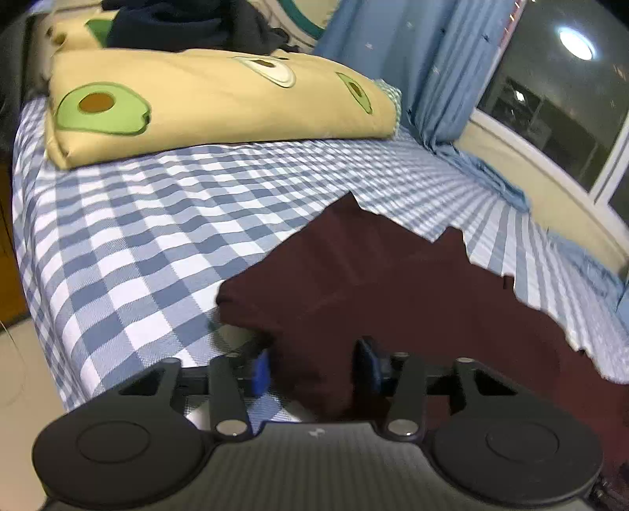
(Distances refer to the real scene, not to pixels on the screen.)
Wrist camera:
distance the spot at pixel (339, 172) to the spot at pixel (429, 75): 105.7 cm
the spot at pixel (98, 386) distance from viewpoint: 11.5 cm
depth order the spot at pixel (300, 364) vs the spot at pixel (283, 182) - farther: The spot at pixel (283, 182)
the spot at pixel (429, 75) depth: 105.0 cm
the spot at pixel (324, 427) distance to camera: 6.1 cm
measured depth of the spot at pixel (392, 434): 5.7 cm
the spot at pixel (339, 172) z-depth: 47.4 cm
